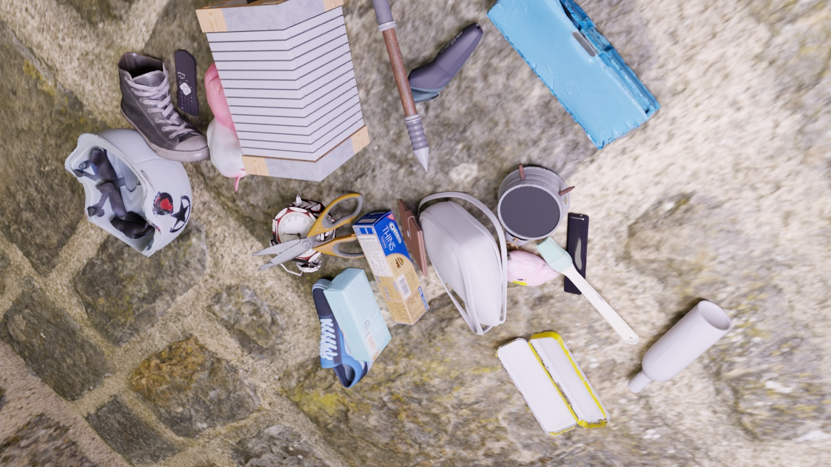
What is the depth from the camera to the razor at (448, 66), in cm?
81.4
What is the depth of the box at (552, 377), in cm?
103.9
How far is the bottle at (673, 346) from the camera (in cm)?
88.0
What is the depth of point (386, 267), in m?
1.022
